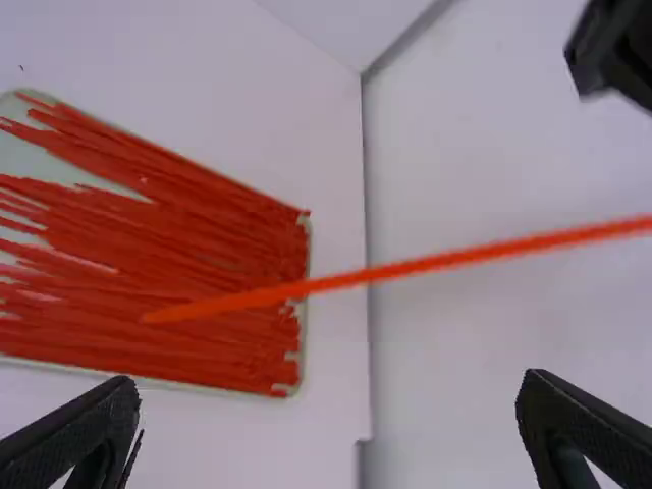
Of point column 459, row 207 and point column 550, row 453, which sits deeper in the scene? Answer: point column 459, row 207
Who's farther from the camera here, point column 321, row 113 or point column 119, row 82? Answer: point column 321, row 113
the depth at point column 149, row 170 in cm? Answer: 45.4 cm
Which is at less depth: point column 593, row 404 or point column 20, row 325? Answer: point column 593, row 404
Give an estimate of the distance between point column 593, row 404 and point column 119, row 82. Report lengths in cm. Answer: 55.2 cm
